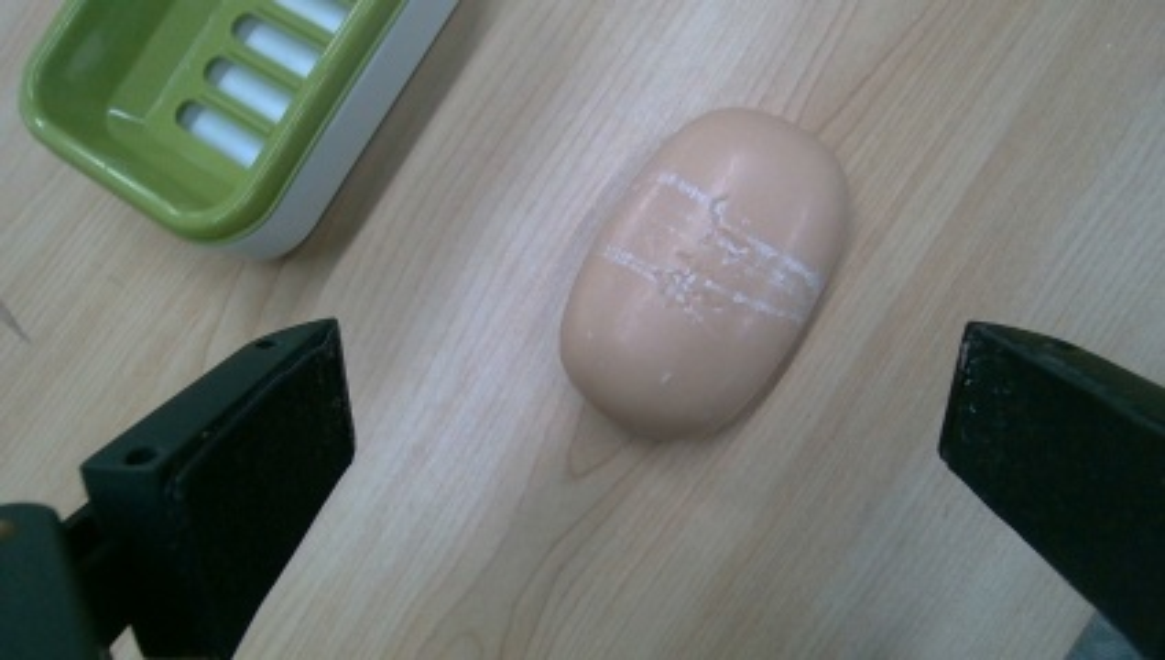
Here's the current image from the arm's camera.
**how long the peach oval soap bar is?**
3.6 inches

**Who is nearer to the camera, the peach oval soap bar or the green soap dish?**
the peach oval soap bar

**Ignore everything else; how wide is the peach oval soap bar?**
2.3 inches

